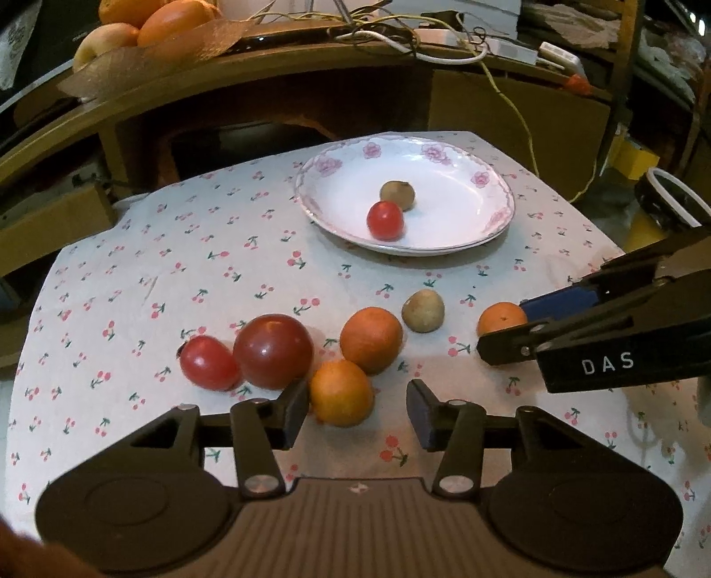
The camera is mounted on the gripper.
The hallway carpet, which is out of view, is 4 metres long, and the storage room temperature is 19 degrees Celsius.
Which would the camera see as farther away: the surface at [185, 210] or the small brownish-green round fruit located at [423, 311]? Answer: the surface at [185, 210]
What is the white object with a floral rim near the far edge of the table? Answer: A plate
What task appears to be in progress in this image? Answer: Moving small round produce onto a plate
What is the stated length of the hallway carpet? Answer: The hallway carpet is 4 metres long.
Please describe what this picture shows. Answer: Two black robotic grippers are positioned over a table with a cherry-patterned cloth, on which small round red, orange and brownish-green produce lies near a white floral plate holding two more pieces, with a cluttered wooden desk behind.
